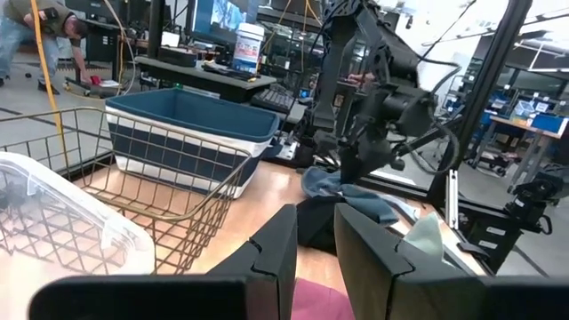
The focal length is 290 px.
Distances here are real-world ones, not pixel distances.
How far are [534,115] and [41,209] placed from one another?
5.882 meters

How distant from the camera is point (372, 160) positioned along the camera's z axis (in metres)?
0.517

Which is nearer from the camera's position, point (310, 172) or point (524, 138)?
point (310, 172)

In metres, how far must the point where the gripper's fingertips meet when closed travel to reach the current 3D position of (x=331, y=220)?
0.356

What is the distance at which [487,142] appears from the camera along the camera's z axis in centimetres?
515.6

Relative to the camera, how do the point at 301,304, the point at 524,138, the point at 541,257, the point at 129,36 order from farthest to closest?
the point at 524,138 → the point at 129,36 → the point at 541,257 → the point at 301,304

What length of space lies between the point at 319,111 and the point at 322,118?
0.019m

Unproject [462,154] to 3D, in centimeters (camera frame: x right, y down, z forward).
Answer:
(43.7, -2.1, 70.9)

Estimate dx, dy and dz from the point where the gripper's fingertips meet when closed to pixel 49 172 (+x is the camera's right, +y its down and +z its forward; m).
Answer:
(-0.188, -0.012, 0.103)

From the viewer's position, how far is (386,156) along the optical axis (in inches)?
19.67

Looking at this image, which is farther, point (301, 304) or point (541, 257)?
point (541, 257)

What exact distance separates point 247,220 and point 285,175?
0.241 metres

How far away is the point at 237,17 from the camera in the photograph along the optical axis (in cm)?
132.1

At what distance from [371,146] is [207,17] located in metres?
0.871

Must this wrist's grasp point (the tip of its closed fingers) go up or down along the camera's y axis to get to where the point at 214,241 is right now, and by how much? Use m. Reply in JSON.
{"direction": "down", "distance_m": 0.095}

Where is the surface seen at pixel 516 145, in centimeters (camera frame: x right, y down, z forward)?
(389.5, -29.7, 483.7)

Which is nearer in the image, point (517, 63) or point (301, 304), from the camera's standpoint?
point (301, 304)

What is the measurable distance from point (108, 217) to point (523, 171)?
5.738 meters

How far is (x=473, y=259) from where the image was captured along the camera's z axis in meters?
0.537

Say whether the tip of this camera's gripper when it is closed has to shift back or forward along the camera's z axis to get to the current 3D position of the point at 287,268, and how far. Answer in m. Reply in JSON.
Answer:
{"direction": "back", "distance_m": 0.038}

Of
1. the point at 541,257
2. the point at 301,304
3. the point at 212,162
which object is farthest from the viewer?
the point at 541,257

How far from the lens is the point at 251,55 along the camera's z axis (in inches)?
47.87

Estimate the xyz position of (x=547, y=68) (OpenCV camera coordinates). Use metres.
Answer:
(3.951, -1.439, 4.325)

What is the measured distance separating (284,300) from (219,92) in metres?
1.095

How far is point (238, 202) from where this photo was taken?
1.756ft

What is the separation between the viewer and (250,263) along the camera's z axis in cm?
6.3

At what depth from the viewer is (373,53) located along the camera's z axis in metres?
0.509
